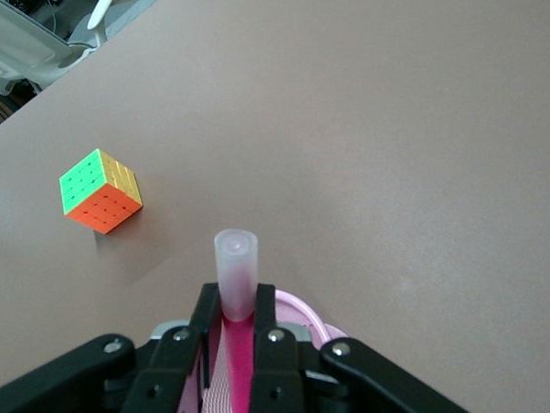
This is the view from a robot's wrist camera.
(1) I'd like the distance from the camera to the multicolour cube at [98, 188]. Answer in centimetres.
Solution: ~39.8 centimetres
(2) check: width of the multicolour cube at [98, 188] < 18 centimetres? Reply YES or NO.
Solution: YES
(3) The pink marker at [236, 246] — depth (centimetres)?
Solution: ~14.1 centimetres
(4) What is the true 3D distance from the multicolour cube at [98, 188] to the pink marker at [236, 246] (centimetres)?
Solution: ~30.3 centimetres
